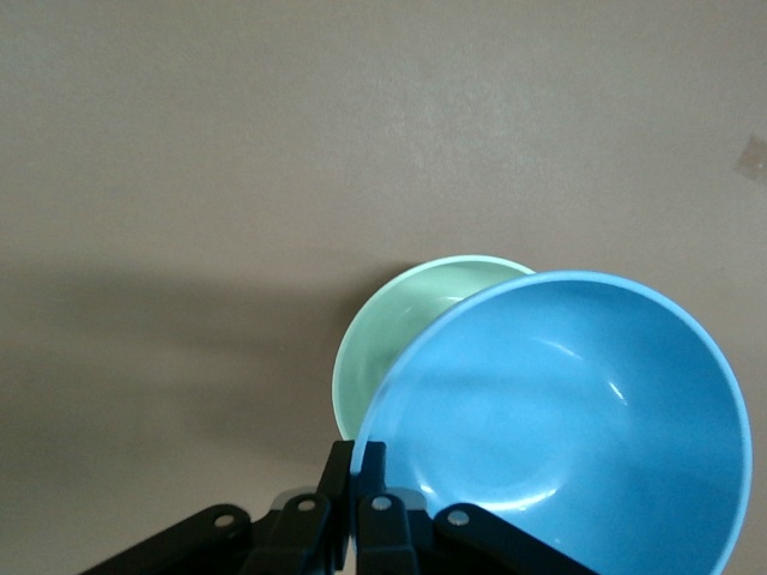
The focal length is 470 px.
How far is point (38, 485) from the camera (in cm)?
27.4
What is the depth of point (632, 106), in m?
0.274
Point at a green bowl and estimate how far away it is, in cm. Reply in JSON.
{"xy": [400, 310], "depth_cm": 24.5}
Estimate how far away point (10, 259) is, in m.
0.249
